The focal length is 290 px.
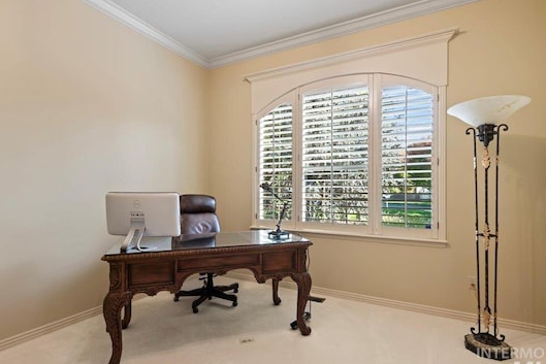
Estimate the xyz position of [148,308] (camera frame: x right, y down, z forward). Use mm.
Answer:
(-1217, 1240, 2764)

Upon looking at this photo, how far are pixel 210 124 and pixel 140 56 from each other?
3.93 feet

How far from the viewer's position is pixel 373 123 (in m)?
2.93

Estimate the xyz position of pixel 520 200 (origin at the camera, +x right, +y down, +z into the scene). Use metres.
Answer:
(2.03, 0.15, 2.35)

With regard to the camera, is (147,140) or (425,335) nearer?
(425,335)

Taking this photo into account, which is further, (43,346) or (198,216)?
(198,216)

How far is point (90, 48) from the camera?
8.75ft

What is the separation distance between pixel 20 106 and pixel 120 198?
1152 millimetres

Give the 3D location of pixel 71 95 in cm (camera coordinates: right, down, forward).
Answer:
(-174, -75, 251)

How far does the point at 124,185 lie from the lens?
292cm

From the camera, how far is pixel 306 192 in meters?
3.29

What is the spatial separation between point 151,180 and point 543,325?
3.82m

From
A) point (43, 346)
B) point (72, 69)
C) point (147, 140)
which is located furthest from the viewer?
point (147, 140)

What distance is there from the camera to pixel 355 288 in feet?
9.75

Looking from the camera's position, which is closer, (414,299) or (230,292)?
(414,299)

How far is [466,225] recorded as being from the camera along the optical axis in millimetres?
2535

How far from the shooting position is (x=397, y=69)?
284 cm

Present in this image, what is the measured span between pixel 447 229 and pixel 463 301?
2.11 feet

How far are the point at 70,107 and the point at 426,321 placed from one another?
3.62 m

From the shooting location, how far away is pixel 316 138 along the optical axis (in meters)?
3.24

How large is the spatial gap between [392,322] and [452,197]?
123 centimetres

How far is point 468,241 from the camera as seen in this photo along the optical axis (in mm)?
2521

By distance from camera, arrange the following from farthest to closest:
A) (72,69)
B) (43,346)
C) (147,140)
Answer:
(147,140)
(72,69)
(43,346)
